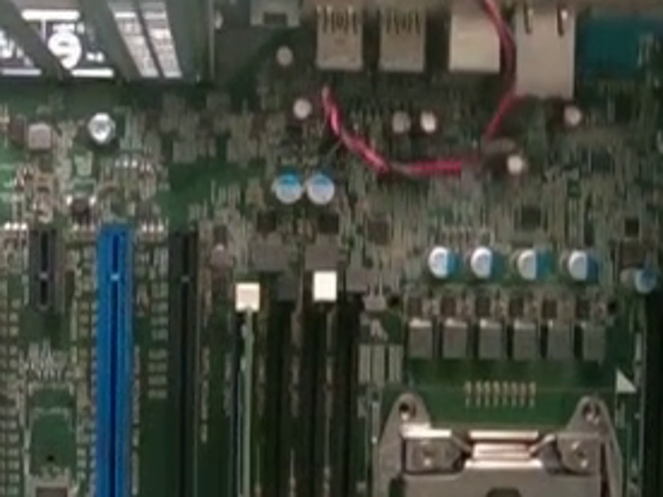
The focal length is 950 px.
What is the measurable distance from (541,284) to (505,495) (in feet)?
0.21

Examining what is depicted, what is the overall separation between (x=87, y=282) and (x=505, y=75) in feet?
0.45

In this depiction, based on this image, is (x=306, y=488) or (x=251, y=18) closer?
(x=251, y=18)

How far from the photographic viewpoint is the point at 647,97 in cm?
30.3

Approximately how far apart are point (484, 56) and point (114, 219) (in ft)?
0.38

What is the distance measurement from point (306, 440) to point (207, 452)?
0.03 meters

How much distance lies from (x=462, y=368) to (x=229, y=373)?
0.07m

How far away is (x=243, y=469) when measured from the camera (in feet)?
0.92

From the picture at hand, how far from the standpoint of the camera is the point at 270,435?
0.28 meters

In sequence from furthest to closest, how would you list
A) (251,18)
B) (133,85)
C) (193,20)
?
(133,85) > (251,18) > (193,20)

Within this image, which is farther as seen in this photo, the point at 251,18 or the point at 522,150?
the point at 522,150

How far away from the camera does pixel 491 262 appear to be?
0.968 feet

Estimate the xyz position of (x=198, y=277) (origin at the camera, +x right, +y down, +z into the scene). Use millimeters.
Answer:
(-41, 9, 285)

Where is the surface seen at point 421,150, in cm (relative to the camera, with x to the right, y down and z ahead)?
(2.7, -3.0, 29.3)

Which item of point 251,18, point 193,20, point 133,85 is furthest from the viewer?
point 133,85

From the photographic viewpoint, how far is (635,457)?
0.30m

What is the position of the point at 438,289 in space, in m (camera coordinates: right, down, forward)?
(0.032, 0.013, 0.294)

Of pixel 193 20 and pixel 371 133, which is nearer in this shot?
pixel 193 20

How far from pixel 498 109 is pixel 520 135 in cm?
1.3

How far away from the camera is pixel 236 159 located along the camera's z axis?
288 millimetres

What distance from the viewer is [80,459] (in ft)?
0.92

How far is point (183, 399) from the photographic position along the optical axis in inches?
10.88

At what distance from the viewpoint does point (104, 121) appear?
11.09 inches
